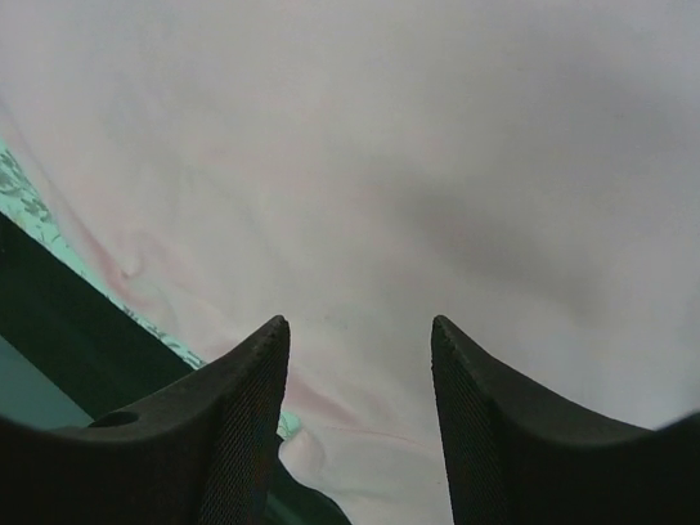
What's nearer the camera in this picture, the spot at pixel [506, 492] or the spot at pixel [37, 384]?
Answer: spot at pixel [506, 492]
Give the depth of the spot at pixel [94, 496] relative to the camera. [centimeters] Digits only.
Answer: 5.0
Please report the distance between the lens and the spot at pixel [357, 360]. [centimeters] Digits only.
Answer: 24.9
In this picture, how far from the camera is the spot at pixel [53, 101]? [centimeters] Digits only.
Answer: 29.5
